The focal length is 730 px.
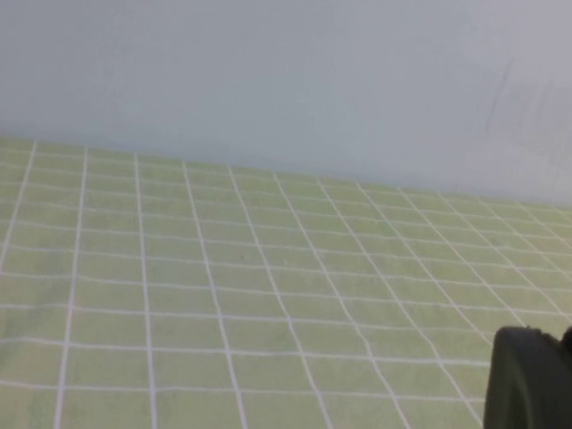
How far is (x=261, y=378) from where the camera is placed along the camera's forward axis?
47.7 centimetres

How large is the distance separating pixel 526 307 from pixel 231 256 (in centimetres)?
26.7

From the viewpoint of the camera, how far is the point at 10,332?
0.467m

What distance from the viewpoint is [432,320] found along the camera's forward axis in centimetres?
59.9

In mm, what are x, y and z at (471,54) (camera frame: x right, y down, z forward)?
(207, -179, 828)

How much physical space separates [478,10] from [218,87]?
294 millimetres

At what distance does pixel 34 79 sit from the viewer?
0.750 meters

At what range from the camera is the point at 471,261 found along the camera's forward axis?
73.0 cm

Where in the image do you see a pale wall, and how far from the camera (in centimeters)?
(278, 38), 77.7 centimeters

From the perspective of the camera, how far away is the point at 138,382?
447mm

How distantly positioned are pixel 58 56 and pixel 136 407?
44.2 cm

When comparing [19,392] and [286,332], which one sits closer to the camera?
[19,392]

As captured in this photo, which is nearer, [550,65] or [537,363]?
[537,363]

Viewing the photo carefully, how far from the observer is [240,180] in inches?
31.63

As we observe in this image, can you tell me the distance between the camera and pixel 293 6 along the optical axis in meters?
0.763

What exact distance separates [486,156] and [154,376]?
0.574 meters

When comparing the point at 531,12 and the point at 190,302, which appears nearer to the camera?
the point at 190,302

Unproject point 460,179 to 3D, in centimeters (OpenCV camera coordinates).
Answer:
(21.4, -4.3, 90.5)
